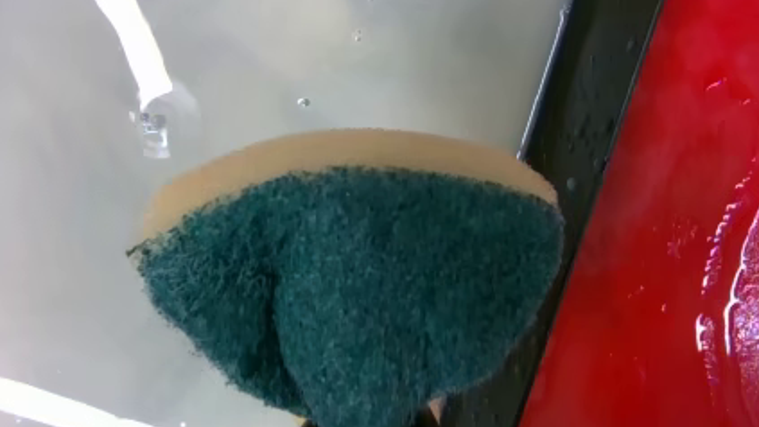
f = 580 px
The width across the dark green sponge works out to 0.040 m.
